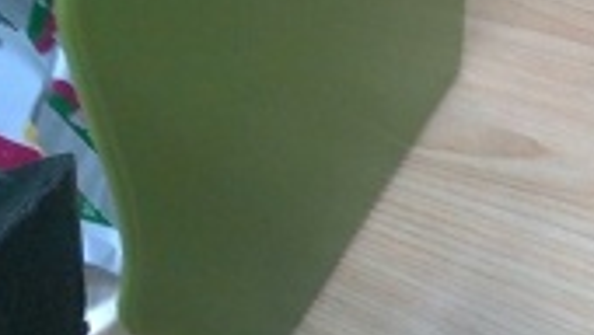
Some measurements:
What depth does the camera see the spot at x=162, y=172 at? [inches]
4.6in.

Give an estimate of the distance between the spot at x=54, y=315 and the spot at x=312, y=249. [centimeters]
10.7cm.

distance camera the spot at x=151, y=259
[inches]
4.8in.

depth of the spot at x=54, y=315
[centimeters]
8.3cm.

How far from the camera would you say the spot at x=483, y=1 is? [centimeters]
27.3cm.

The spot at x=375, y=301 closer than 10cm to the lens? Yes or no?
No.

